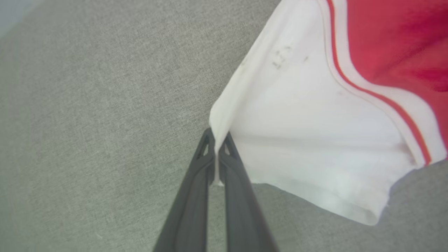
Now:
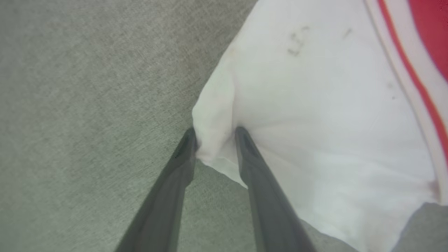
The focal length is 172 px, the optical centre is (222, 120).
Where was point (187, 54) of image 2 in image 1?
[242, 25]
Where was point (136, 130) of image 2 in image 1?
[197, 72]
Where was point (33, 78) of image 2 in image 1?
[132, 36]
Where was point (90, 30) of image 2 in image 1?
[181, 10]
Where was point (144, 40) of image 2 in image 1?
[215, 16]
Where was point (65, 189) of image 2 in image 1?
[126, 117]
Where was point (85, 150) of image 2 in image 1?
[154, 85]
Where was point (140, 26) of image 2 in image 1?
[214, 9]
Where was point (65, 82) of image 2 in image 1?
[155, 39]
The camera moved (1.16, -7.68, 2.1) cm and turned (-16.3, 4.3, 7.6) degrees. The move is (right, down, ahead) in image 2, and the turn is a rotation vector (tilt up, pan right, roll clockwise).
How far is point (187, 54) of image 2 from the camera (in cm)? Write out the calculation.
Same point in image 1: (242, 25)
Lens distortion: small
With the camera's turn undone = (242, 25) rotated by (16.3, -4.3, -7.6) degrees = (213, -54)
Shift in y = -54 - 54 = -108 px
Pixels from centre = -54 - 120 = -174 px
Depth = (focal length * move down - pixels from centre * move ahead) / shift = (172 * (-7.68) - (-174) * 2.1) / (-108) = (-1320.96 - (-365.4)) / (-108) = -955.56 / (-108) = 8.8 cm
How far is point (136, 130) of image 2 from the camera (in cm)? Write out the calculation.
Same point in image 1: (197, 72)
Lens distortion: small
With the camera's turn undone = (197, 72) rotated by (16.3, -4.3, -7.6) degrees = (169, 17)
Shift in y = 17 - 130 = -113 px
Pixels from centre = 17 - 120 = -103 px
Depth = (focal length * move down - pixels from centre * move ahead) / shift = (172 * (-7.68) - (-103) * 2.1) / (-113) = (-1320.96 - (-216.3)) / (-113) = -1104.66 / (-113) = 9.8 cm
